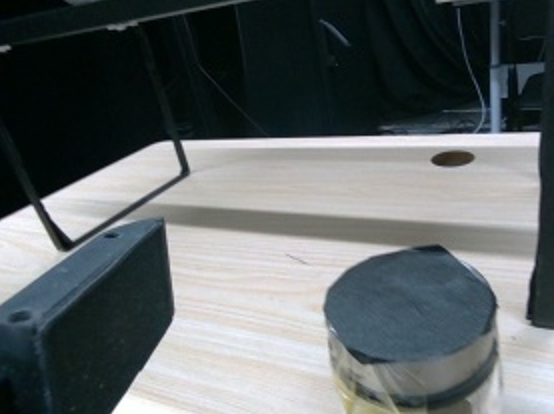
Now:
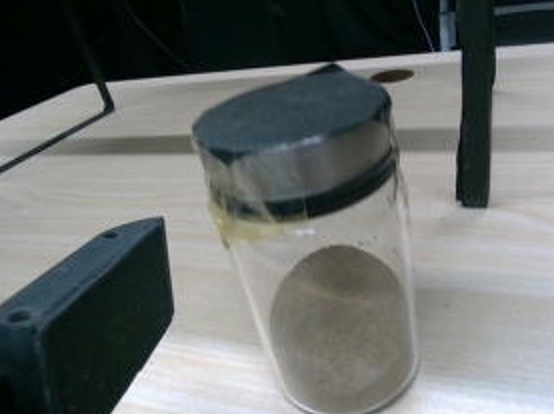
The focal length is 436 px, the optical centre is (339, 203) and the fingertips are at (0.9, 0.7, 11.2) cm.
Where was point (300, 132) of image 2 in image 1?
[427, 344]
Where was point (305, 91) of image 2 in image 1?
[417, 276]
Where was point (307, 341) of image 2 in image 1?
out of view
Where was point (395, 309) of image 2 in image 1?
out of view
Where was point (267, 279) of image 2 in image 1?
out of view
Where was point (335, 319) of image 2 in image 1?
out of view
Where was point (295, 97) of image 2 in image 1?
[410, 284]
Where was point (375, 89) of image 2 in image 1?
[480, 285]
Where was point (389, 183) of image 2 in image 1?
[491, 376]
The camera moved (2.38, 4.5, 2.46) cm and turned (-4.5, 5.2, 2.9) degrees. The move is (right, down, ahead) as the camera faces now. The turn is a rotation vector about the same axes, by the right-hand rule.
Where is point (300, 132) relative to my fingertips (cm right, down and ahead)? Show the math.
In image 1: (427, 344)
Lens distortion: small
Corrected for the turn = (427, 344) rotated by (4.5, -5.2, -2.9) degrees = (391, 302)
Shift in y = 302 - 132 = 170 px
Pixels from centre = 302 - 203 = 99 px
Depth = (focal length * move down - pixels from centre * move ahead) / shift = (436 * 4.5 - 99 * 2.46) / 170 = (1962 - 243.54) / 170 = 1718.46 / 170 = 10.1 cm
Right of the camera = (x - centre x) * depth / focal length = (300 - 339) * 10.1 / 436 = -0.9 cm
Down from the camera = (y - centre y) * depth / focal length = (132 - 203) * 10.1 / 436 = -1.6 cm
Offset = (right, down, depth) - fingertips = (-0.9, -1.6, 10.1) - (0.9, 0.7, 11.2) = (-1.8, -2.3, -1.1) cm
Between the fingers? no
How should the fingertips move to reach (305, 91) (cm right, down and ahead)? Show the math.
In image 1: (417, 276)
Lens distortion: small
Corrected for the turn = (417, 276) rotated by (4.5, -5.2, -2.9) degrees = (379, 238)
Shift in y = 238 - 91 = 147 px
Pixels from centre = 238 - 203 = 35 px
Depth = (focal length * move down - pixels from centre * move ahead) / shift = (436 * 4.5 - 35 * 2.46) / 147 = (1962 - 86.1) / 147 = 1875.9 / 147 = 12.8 cm
Right of the camera = (x - centre x) * depth / focal length = (305 - 339) * 12.8 / 436 = -1.0 cm
Down from the camera = (y - centre y) * depth / focal length = (91 - 203) * 12.8 / 436 = -3.3 cm
Offset = (right, down, depth) - fingertips = (-1.0, -3.3, 12.8) - (0.9, 0.7, 11.2) = (-1.9, -4.0, 1.6) cm
Between the fingers? no
